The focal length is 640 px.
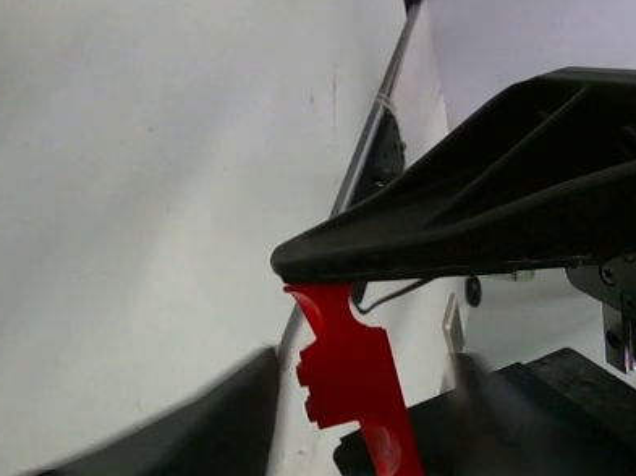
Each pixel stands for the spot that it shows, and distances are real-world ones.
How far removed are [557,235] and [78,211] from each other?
22.8 centimetres

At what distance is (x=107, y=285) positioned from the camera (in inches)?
11.82

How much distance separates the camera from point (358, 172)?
590 millimetres

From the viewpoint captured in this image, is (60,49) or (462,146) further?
(60,49)

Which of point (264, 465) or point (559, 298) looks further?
point (559, 298)

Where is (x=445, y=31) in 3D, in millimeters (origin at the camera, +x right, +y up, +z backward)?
(157, 251, -779)

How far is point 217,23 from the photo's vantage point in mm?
377

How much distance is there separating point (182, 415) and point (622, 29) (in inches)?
29.51

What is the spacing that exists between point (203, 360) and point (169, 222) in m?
0.09

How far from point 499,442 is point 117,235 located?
0.25 m

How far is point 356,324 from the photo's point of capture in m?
0.13

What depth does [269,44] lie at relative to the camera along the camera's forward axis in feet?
1.42

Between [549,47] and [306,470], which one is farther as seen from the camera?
[549,47]

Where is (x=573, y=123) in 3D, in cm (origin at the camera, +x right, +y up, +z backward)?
(5.4, 2.4, -13.0)

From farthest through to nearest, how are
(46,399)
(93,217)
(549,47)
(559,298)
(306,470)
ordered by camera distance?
(559,298) > (549,47) > (306,470) > (93,217) > (46,399)

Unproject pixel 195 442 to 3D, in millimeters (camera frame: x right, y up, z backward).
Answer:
(-17, -29, -90)

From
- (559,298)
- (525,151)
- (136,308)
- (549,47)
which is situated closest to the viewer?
(525,151)

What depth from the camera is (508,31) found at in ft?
2.46

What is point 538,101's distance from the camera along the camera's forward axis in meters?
0.15

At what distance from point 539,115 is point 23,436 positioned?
22.8cm

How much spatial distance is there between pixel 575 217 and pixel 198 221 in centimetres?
28.3

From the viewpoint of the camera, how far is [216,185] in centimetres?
38.0

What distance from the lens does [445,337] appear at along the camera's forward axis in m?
0.99
